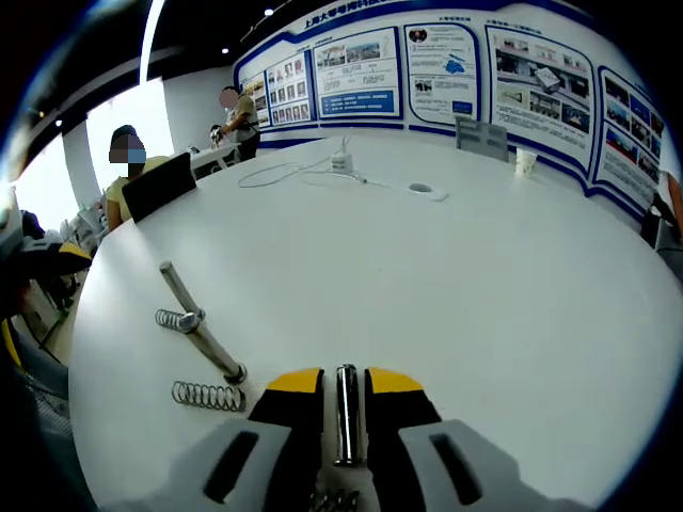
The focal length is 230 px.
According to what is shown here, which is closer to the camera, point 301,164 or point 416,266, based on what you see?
point 416,266

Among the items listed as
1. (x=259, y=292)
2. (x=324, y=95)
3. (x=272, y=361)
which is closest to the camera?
(x=272, y=361)

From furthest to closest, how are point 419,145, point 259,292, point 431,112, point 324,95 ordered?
1. point 324,95
2. point 431,112
3. point 419,145
4. point 259,292

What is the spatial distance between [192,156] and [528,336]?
9.684 feet

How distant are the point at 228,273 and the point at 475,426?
239mm

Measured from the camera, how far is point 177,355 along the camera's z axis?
0.422 feet

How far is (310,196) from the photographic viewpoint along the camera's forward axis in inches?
13.69

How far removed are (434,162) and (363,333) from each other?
0.54 meters

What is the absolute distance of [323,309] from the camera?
6.49 inches

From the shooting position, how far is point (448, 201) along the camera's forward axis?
313 millimetres

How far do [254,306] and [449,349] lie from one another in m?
0.15

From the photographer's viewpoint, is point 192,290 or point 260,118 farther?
point 260,118

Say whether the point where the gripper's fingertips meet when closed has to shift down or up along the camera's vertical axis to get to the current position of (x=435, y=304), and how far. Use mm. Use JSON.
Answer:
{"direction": "up", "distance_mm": 31}

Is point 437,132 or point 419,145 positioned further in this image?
point 437,132

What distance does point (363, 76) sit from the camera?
1.75 m

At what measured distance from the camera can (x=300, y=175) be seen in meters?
0.46

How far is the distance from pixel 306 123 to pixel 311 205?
3.03 m

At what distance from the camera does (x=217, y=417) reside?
3.78 inches

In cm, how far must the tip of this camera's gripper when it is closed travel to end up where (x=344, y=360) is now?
0.8

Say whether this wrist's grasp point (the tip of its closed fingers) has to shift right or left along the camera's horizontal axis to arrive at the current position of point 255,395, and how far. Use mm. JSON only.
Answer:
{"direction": "left", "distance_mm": 58}

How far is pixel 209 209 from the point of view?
36.2 centimetres

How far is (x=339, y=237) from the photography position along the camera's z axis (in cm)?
24.2

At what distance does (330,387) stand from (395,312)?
0.235 ft

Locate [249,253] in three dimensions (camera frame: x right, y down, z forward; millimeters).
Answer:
(-106, -12, 231)

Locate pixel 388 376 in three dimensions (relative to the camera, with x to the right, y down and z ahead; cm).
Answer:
(2.2, 5.6, 10.1)

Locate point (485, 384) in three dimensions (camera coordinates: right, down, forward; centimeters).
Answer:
(8.6, 7.4, 10.4)

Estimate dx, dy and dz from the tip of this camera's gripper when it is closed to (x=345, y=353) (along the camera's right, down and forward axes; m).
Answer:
(-0.004, -0.005, 0.009)
